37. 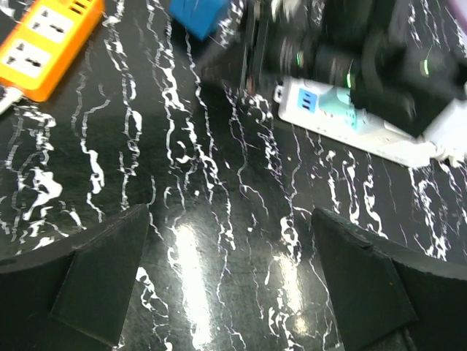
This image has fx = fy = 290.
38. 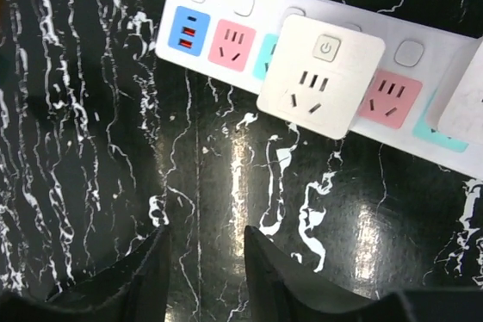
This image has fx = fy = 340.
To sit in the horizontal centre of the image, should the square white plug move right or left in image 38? left
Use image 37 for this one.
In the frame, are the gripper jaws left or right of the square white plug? right
